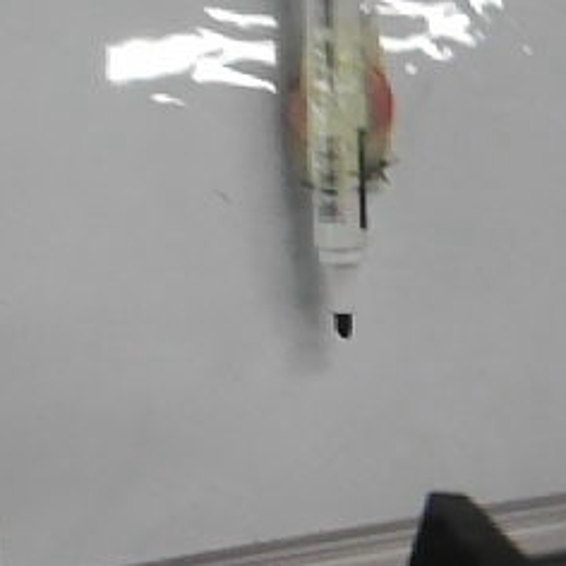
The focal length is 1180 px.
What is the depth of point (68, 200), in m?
0.325
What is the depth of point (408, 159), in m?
0.338
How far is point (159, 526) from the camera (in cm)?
33.9
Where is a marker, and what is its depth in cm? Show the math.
Position in the image: (344, 87)
Opposite edges: (300, 81), (384, 81)
Size in pixels = 384 - 300 = 84 px
Actual size ≈ 2.4 cm
Distance = focal length · actual size / size in pixels = 1180 · 2.4 / 84 = 33.7 cm
